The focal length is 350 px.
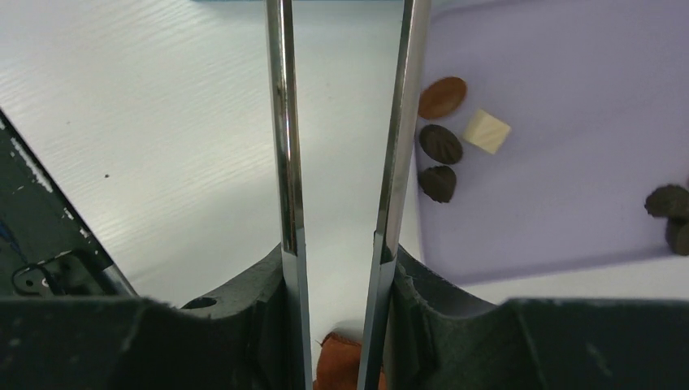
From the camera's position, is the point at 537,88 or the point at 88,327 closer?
the point at 88,327

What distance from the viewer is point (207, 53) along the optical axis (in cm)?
25.1

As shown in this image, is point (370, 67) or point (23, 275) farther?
point (23, 275)

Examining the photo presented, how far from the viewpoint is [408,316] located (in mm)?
80

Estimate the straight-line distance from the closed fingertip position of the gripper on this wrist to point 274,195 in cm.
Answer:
15.0

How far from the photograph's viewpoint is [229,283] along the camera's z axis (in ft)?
0.291

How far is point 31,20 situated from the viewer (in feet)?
0.799

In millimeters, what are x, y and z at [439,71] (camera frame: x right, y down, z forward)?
(70, -90, 253)

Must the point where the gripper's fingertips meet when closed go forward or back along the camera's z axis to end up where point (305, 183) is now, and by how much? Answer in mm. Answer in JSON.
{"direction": "forward", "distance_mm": 135}

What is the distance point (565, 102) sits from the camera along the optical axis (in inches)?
10.29

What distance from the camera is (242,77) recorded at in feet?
0.842

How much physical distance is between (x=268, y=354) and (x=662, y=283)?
39.3 cm

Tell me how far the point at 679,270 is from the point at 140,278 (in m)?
0.485

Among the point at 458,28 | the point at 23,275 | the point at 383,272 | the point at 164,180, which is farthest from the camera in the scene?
the point at 23,275

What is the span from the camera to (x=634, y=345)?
31 millimetres

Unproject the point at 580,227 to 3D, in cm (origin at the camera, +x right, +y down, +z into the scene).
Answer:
(20.2, 2.6, 29.6)

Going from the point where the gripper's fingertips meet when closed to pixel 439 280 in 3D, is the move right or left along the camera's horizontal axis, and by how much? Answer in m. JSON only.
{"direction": "right", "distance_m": 0.027}

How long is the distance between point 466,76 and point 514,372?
0.824ft

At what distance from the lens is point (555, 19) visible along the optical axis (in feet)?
0.792

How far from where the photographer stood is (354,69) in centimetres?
25.5

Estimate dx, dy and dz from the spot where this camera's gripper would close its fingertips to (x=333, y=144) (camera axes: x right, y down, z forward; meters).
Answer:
(-0.006, -0.057, 0.124)

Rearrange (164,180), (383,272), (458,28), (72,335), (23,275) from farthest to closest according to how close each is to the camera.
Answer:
(23,275)
(164,180)
(458,28)
(383,272)
(72,335)

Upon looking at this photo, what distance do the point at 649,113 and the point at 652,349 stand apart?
32.0 cm

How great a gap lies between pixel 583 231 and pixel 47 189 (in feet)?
1.473

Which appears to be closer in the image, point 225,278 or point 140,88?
point 140,88

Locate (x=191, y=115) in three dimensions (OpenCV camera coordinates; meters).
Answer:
(-0.115, -0.061, 0.266)

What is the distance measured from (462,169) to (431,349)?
0.237 metres
